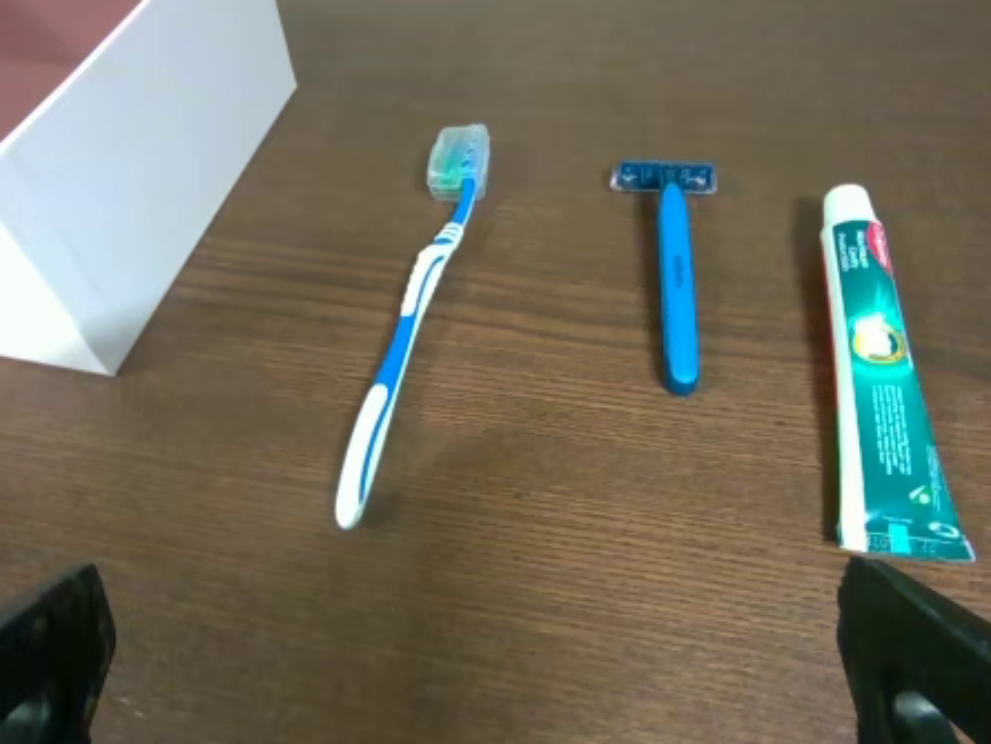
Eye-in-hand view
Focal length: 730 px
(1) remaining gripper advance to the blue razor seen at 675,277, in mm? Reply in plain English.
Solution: Along where the gripper points, the separation between its tips and the blue razor seen at 675,277 is 183 mm.
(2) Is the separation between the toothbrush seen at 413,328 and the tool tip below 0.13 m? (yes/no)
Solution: No
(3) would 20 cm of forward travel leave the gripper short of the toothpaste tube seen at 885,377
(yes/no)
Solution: No
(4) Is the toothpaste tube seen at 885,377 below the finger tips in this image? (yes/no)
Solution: No.
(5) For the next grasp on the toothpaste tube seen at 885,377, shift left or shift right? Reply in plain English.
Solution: In this image, the toothpaste tube seen at 885,377 sits on the gripper's right.
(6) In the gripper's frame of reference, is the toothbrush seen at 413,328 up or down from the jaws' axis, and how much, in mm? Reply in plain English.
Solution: The up/down move of the end effector in its own frame that lines it up with the toothbrush seen at 413,328 is 35 mm down.
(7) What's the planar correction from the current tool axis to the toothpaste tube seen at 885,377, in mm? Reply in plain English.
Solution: The alignment correction needed for the toothpaste tube seen at 885,377 in gripper coordinates is 135 mm right and 34 mm down.
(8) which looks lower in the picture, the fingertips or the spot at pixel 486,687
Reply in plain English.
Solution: In the picture, the spot at pixel 486,687 appears lower than the fingertips.
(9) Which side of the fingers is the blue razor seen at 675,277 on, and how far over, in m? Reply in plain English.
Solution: Compared with the fingertips, the blue razor seen at 675,277 sits off to the side by 0.080 m right.
